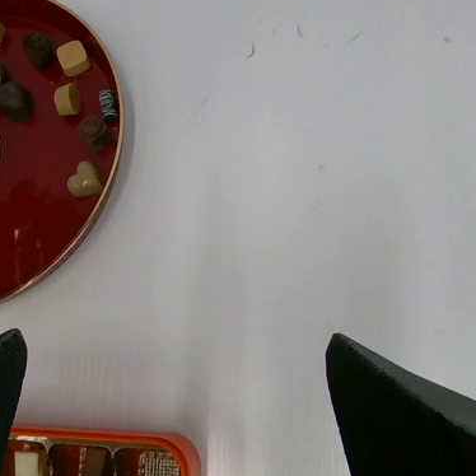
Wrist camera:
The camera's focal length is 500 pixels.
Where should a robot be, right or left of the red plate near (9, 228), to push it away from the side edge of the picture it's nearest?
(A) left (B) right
A
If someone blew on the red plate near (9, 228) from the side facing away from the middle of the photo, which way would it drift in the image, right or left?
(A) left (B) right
B
